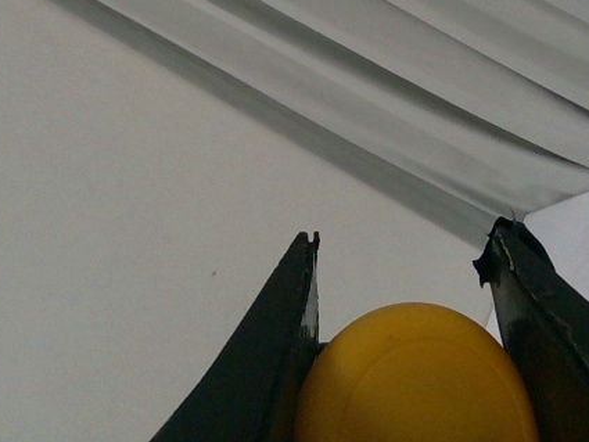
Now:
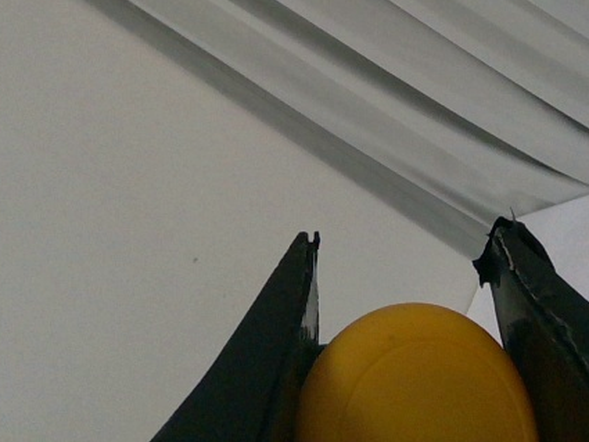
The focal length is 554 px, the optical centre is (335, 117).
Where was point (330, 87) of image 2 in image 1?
[337, 92]
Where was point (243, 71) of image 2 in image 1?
[249, 81]
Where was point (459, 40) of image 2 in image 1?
[462, 37]
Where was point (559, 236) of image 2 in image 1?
[580, 228]
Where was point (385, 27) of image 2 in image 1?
[387, 28]
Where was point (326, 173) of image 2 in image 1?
[339, 178]
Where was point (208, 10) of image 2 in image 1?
[209, 23]
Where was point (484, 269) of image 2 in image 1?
on the gripper
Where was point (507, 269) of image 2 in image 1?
on the gripper
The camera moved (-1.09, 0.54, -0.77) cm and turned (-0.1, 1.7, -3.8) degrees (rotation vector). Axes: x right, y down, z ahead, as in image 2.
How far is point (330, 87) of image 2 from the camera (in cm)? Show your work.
Same point in image 1: (337, 92)
Lens distortion: small
Without the rotation = (337, 92) rotated by (0.1, -1.7, 3.8) degrees = (322, 91)
Disparity in x = 322 − 330 = -8 px, too small to triangulate
Estimated depth ≈ 80.5 cm
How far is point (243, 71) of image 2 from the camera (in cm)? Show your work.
Same point in image 1: (249, 81)
Lens distortion: small
Without the rotation = (249, 81) rotated by (0.1, -1.7, 3.8) degrees = (235, 74)
Disparity in x = 235 − 243 = -8 px, too small to triangulate
Estimated depth ≈ 88.2 cm
